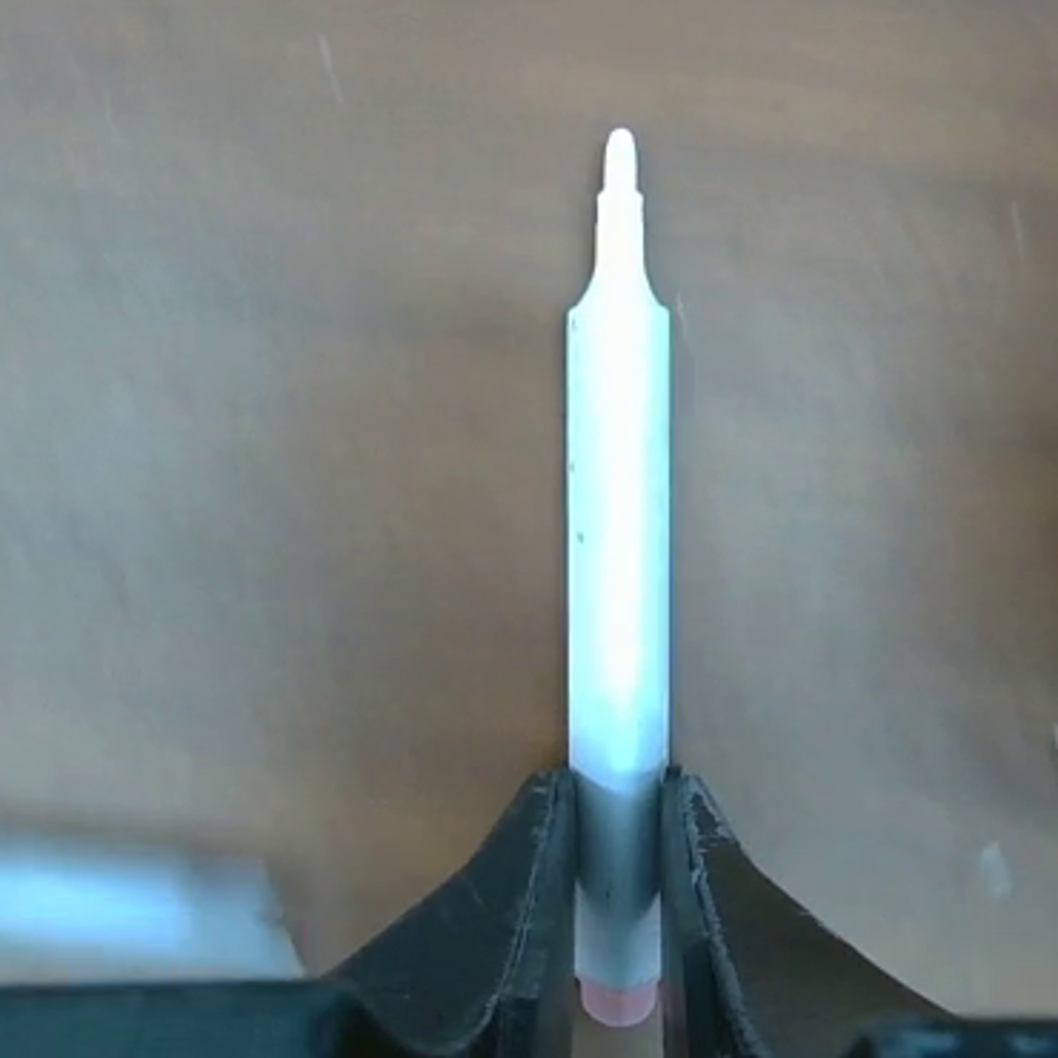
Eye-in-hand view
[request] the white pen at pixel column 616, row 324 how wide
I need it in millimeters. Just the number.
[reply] 12
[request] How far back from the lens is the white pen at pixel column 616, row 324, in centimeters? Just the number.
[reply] 14
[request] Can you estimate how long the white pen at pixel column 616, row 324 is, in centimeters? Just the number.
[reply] 11
